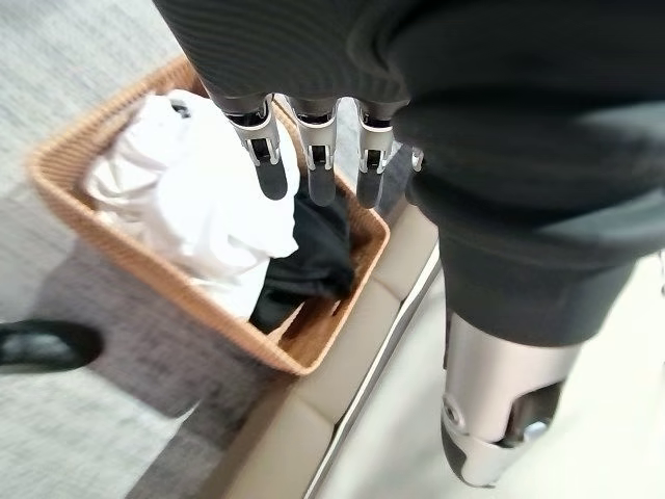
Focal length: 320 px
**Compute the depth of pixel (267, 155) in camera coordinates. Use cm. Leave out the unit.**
14.3

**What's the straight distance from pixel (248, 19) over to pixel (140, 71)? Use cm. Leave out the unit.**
68.5

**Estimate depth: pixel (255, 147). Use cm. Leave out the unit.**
13.6

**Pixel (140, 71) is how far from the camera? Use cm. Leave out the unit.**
57.3

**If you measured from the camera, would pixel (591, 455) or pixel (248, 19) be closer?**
pixel (248, 19)

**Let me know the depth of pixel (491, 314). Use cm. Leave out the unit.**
6.2

